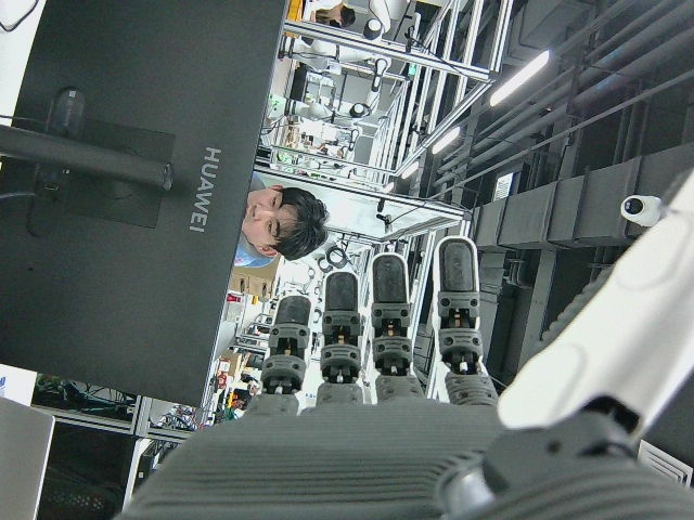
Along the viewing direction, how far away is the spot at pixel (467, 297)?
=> 20.4 cm
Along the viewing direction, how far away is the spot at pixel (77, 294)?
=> 61.8 cm
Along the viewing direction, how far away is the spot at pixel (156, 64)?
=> 63.1 cm
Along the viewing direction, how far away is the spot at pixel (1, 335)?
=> 62.7 cm
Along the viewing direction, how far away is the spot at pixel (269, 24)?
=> 63.4 cm
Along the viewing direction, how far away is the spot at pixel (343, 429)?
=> 10.8 cm
